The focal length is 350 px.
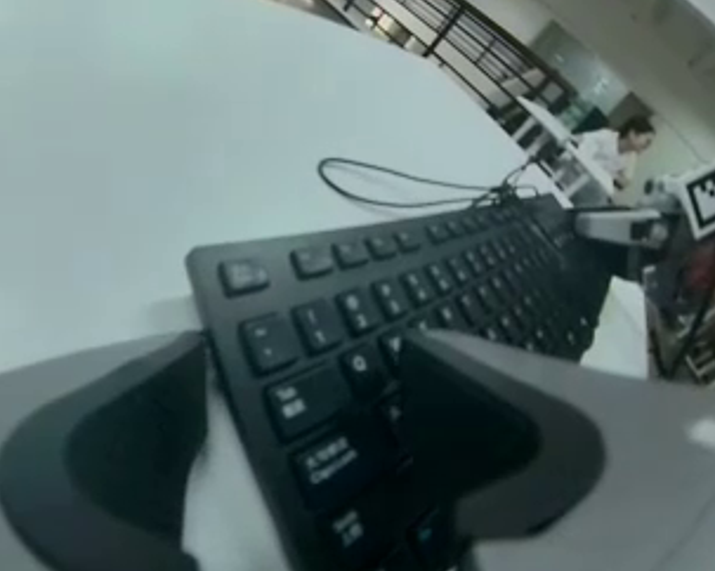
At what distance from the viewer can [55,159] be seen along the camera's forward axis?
0.099 metres

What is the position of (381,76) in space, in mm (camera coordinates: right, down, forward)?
(35, -243, 377)

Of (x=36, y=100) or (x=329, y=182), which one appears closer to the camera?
(x=36, y=100)

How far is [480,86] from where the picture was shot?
3.635m

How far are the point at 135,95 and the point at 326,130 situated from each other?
12.9 cm

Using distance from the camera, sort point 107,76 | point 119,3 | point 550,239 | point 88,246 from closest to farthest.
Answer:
point 88,246 < point 107,76 < point 119,3 < point 550,239

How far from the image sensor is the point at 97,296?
95mm

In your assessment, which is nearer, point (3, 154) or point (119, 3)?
point (3, 154)

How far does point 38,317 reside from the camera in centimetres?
8.0

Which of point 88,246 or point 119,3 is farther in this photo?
point 119,3

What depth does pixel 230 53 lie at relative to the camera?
21.0 cm

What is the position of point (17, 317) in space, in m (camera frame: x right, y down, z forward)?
(-0.091, 0.016, 0.076)

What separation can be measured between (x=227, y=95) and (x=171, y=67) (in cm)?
3.9

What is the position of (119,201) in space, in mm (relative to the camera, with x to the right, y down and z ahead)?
(-87, -27, 112)

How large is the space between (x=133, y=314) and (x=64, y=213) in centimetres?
4.3

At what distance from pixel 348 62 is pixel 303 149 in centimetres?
21.4

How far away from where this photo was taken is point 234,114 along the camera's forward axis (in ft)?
0.588

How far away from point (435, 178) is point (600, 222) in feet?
0.684

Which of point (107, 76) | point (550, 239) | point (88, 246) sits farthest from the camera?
point (550, 239)

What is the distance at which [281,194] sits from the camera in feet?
0.558

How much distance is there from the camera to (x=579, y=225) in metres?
0.369

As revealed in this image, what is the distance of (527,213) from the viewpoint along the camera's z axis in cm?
31.8

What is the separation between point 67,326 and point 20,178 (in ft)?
0.189
